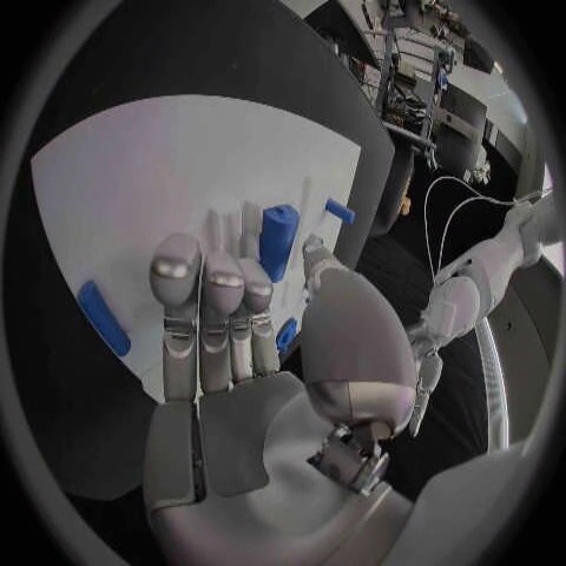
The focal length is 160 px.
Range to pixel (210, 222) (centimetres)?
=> I'd estimate 11.1 cm.
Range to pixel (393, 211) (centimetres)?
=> Maybe 114.7 cm.
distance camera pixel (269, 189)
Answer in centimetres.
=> About 13.6 cm from the camera.
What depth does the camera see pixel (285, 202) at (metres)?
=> Looks like 0.157 m.
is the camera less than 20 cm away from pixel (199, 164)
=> Yep.
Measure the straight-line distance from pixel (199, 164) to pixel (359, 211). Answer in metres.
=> The distance is about 0.397 m.
